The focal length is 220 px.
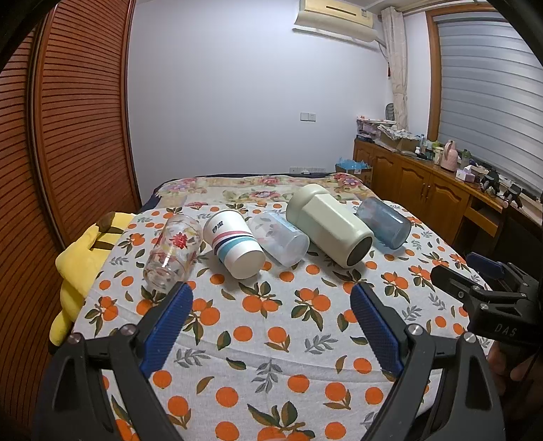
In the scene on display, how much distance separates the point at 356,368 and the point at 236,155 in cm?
218.0

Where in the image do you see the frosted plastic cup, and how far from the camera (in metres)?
[279,241], 0.299 metres

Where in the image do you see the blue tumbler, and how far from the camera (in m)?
[383, 222], 0.350 m

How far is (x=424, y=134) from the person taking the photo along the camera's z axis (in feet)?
5.33

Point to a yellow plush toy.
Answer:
[82,259]

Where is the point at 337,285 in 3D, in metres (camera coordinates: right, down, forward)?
(0.091, 0.090, 0.279)

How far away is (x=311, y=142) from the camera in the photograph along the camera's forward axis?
221.6 cm

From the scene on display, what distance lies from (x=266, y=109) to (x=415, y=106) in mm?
1578

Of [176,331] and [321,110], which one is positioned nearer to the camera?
[176,331]

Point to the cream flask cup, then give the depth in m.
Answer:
(329, 225), 0.300 m

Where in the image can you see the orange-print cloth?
[260, 347]

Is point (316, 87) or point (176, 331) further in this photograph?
point (316, 87)

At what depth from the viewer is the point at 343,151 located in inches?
91.43

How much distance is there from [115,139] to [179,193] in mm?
501

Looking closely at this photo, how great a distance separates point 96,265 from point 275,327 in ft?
1.48

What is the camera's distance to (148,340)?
0.06 meters

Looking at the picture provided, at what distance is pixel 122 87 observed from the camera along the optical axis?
825 mm

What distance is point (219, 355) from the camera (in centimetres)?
18.3

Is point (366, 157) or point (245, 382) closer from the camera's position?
point (245, 382)

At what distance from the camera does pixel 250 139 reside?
2.09 metres

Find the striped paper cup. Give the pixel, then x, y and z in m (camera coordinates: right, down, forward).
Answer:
(234, 243), at (-0.047, 0.029, 0.270)

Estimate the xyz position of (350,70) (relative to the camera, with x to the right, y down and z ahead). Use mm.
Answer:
(861, -1658, 1855)

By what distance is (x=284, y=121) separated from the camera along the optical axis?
2058mm
